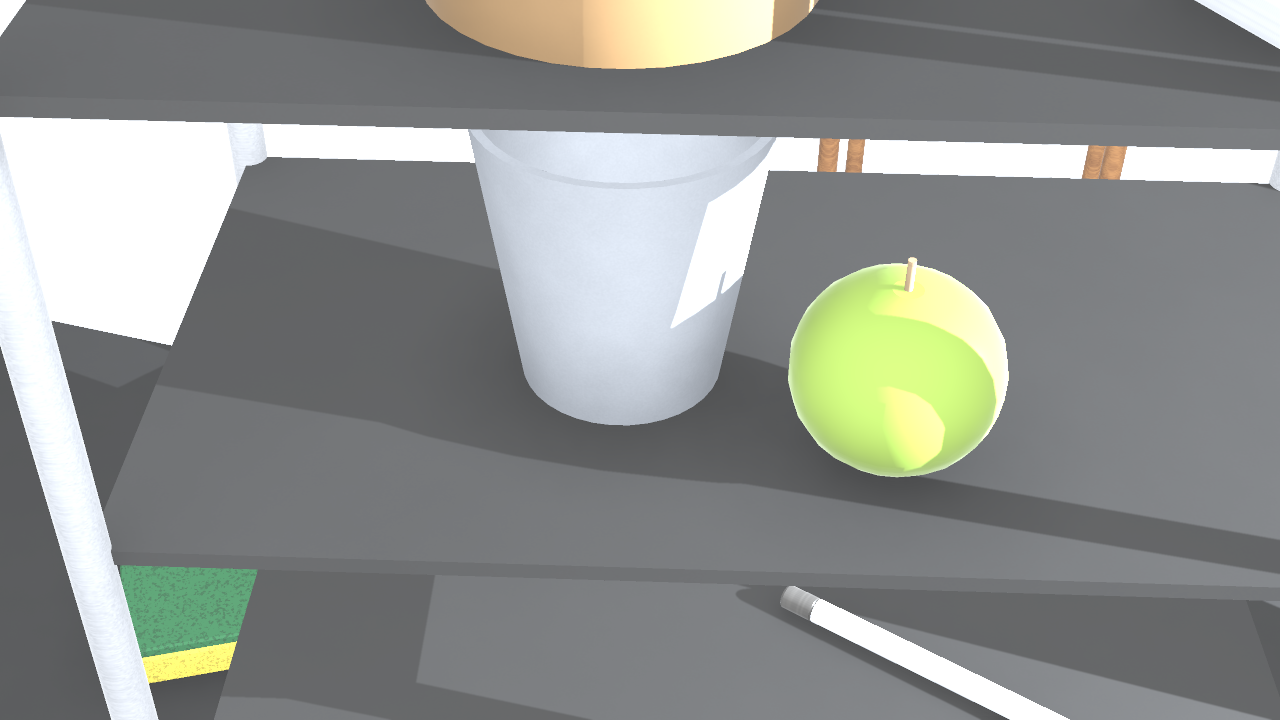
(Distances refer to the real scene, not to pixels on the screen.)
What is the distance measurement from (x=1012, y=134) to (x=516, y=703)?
32.3cm

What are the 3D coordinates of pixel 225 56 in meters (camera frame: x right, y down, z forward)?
(-0.098, -0.072, 0.385)

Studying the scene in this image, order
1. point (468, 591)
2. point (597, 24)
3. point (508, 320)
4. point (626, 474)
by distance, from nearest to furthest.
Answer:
1. point (597, 24)
2. point (626, 474)
3. point (508, 320)
4. point (468, 591)

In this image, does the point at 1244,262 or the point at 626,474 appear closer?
the point at 626,474

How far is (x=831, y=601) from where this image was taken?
646mm

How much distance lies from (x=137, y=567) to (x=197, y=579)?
0.033 meters

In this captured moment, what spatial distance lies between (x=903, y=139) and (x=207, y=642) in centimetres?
53.6

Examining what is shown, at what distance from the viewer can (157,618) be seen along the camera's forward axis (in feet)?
2.631

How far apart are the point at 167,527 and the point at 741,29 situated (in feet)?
0.720

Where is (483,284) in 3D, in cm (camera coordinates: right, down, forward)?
(-5.4, -2.6, 56.2)

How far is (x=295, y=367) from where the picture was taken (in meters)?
0.526

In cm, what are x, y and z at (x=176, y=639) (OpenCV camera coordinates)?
(-22.4, 13.5, 79.2)

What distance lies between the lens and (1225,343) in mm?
541

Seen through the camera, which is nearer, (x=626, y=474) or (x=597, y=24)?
(x=597, y=24)

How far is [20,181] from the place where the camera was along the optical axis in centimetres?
272.1

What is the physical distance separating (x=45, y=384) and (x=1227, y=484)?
336 millimetres

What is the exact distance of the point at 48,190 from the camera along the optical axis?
2701mm

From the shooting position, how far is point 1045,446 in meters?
0.500

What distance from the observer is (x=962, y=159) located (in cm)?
281.0

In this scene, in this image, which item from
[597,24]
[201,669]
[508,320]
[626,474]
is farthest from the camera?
[201,669]

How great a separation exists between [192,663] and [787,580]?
17.19 inches

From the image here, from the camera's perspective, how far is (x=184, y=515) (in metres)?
0.472
